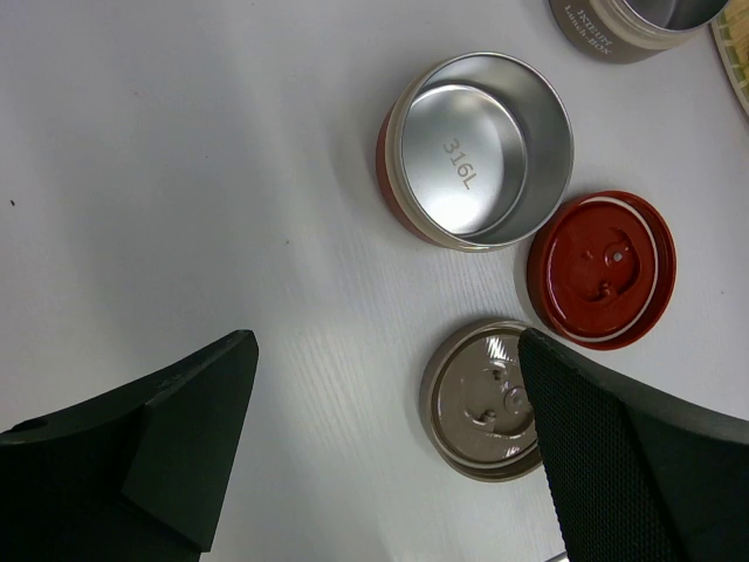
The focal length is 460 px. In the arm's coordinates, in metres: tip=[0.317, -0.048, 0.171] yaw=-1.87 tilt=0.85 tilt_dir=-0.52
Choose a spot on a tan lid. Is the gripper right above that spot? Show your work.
Tan lid: at (476, 412)
Going straight down, the gripper lands at: (331, 301)
Gap right in the picture ≈ 0.103 m
Gap up in the picture ≈ -0.083 m
Picture right, in the arm's axes = (cos(yaw), sin(yaw)) = (cos(-1.87), sin(-1.87)) = (-0.295, -0.956)
Picture up, in the arm's axes = (-sin(yaw), cos(yaw)) = (0.956, -0.295)
Move = gap right × picture right + gap up × picture up = 0.103 × (-0.295, -0.956) + (-0.083) × (0.956, -0.295) = (-0.110, -0.074) m
New position = tip + move = (0.317, -0.048) + (-0.110, -0.074) = (0.207, -0.122) m
Distance to move = √((-0.110)² + (-0.074)²) = 0.133 m
Lined up (within 0.02 m)? 0.133 ≥ 0.02, so no
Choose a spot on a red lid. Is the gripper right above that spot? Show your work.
Red lid: at (602, 260)
Going straight down, the gripper lands at: (331, 301)
Gap right in the picture ≈ 0.203 m
Gap up in the picture ≈ 0.025 m
Picture right, in the arm's axes = (cos(yaw), sin(yaw)) = (cos(-1.87), sin(-1.87)) = (-0.295, -0.956)
Picture up, in the arm's axes = (-sin(yaw), cos(yaw)) = (0.956, -0.295)
Move = gap right × picture right + gap up × picture up = 0.203 × (-0.295, -0.956) + 0.025 × (0.956, -0.295) = (-0.036, -0.201) m
New position = tip + move = (0.317, -0.048) + (-0.036, -0.201) = (0.281, -0.249) m
Distance to move = √((-0.036)² + (-0.201)²) = 0.204 m
Lined up (within 0.02 m)? 0.204 ≥ 0.02, so no
